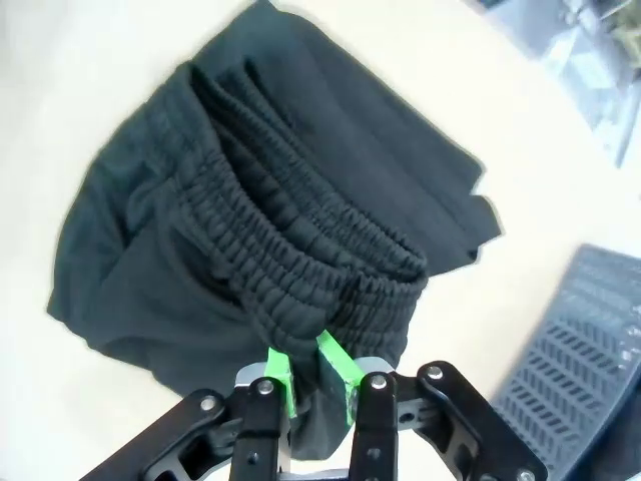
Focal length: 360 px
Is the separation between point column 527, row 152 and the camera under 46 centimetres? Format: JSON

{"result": true}

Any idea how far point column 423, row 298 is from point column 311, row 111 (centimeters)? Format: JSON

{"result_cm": 16.1}

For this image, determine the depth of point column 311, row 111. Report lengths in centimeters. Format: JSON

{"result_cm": 20.3}

